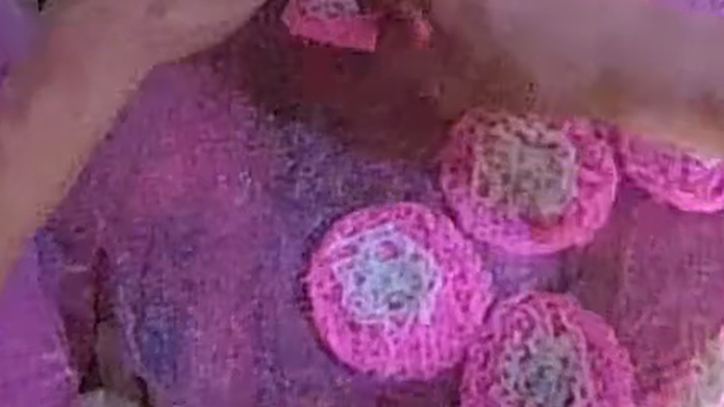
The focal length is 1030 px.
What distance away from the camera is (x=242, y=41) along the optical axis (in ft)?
1.565

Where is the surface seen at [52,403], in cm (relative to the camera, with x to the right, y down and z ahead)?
(-14.8, 9.5, 49.8)

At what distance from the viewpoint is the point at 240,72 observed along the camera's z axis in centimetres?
47.7

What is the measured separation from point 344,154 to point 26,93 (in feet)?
0.493

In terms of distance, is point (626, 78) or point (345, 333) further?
point (345, 333)

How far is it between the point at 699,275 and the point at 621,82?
142mm

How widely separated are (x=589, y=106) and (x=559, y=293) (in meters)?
0.120

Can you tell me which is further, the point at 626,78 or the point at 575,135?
the point at 575,135

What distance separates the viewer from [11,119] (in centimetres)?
39.0

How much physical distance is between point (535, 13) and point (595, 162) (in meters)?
0.121

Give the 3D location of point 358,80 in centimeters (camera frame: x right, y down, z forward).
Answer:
(-0.2, -5.7, 47.5)

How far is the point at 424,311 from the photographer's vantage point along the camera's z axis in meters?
0.471

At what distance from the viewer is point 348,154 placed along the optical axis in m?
0.480

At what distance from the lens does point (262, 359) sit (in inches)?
18.64

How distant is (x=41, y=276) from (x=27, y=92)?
13.5 centimetres

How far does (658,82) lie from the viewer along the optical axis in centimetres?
37.6

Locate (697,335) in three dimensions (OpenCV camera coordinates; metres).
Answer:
(0.157, 0.062, 0.478)

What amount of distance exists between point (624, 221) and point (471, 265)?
3.01 inches

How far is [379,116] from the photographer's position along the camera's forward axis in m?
0.477

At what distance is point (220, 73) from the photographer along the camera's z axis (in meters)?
0.478
